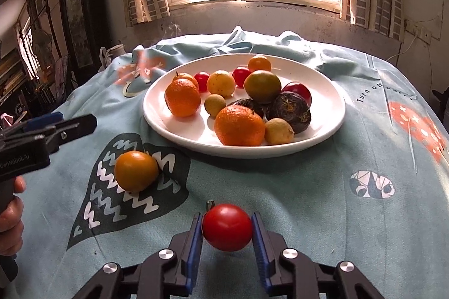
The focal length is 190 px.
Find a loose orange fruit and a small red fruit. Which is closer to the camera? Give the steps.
Loose orange fruit: pixel (135, 170), depth ≈ 14.9 cm
Small red fruit: pixel (227, 227), depth ≈ 10.5 cm
Depths: 10.5 < 14.9
Answer: small red fruit
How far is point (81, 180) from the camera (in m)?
0.180
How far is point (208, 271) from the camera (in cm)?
11.8
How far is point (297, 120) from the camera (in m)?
0.173
